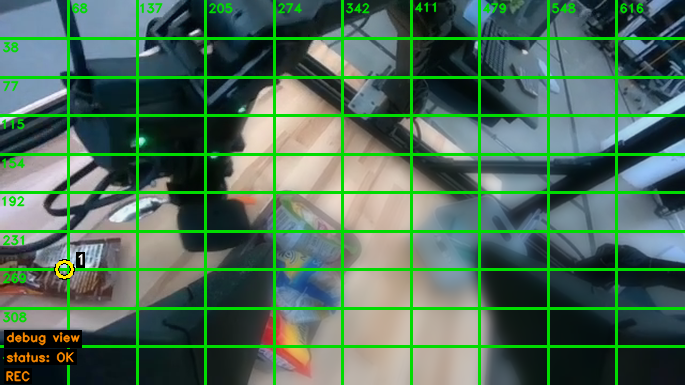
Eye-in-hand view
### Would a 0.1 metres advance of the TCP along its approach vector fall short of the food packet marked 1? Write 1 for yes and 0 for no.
1

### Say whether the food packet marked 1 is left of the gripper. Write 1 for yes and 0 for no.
1

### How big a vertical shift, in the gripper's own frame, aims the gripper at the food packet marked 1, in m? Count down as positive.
0.135

